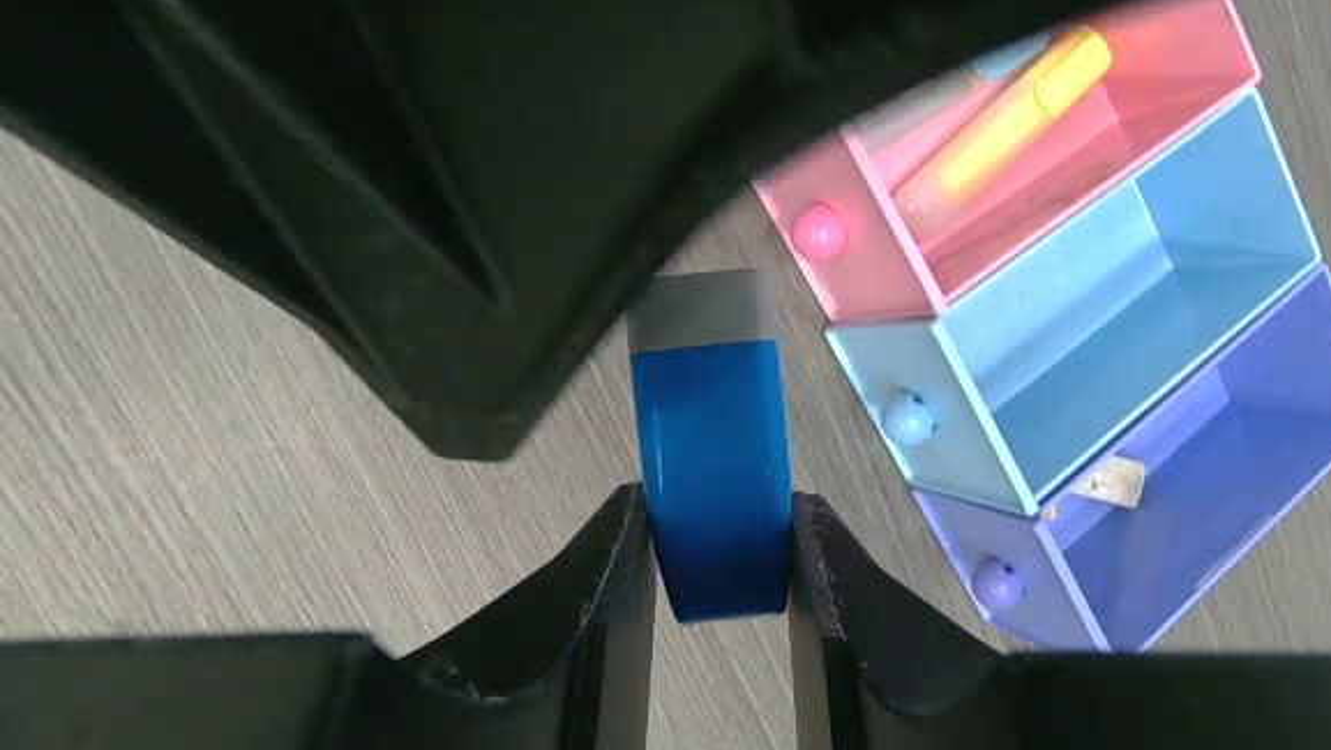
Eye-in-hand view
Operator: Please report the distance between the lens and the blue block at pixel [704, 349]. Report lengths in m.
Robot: 0.126
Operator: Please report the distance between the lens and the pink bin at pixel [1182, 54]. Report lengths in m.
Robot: 0.345
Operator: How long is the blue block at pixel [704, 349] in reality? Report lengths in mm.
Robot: 49
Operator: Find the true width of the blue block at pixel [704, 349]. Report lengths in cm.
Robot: 2.0
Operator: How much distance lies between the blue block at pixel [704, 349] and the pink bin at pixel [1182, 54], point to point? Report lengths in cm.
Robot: 30.7
